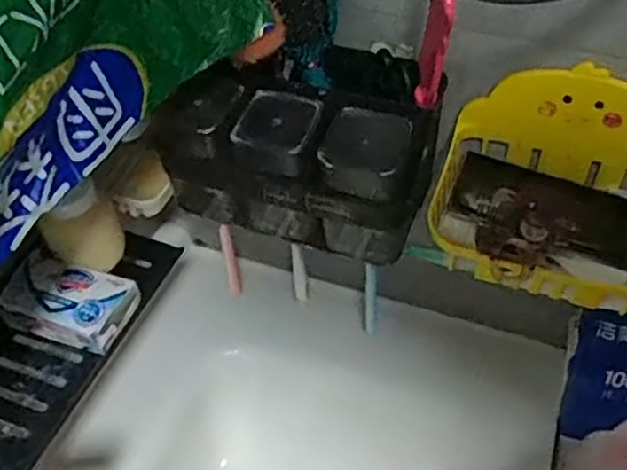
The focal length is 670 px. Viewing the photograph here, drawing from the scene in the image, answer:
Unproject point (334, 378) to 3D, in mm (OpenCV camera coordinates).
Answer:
(25, 162, 768)

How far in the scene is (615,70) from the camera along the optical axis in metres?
0.49

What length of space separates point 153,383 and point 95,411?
68mm

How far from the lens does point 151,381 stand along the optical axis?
77.5cm

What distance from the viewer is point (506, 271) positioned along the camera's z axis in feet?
1.68

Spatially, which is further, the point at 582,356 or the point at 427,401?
the point at 427,401

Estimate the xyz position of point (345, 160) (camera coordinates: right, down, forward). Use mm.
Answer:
(24, -56, 502)

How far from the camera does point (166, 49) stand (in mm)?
462

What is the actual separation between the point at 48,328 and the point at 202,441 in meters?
0.27

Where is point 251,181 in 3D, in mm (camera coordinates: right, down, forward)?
(-50, -43, 540)

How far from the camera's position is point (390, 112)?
0.51 metres

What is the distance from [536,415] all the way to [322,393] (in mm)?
235

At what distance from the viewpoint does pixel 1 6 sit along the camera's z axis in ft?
1.06

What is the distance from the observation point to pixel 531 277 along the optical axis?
1.662ft

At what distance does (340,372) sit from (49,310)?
1.084ft

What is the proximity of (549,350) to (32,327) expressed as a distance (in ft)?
1.72

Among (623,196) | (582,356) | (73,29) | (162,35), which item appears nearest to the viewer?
(73,29)

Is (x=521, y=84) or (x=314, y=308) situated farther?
(x=314, y=308)

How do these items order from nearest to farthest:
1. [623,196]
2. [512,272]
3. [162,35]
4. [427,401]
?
[162,35]
[512,272]
[623,196]
[427,401]

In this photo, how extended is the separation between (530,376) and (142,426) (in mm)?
434

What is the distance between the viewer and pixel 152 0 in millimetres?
439

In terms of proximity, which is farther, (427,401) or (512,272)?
(427,401)

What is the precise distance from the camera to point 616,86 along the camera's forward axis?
49.6cm
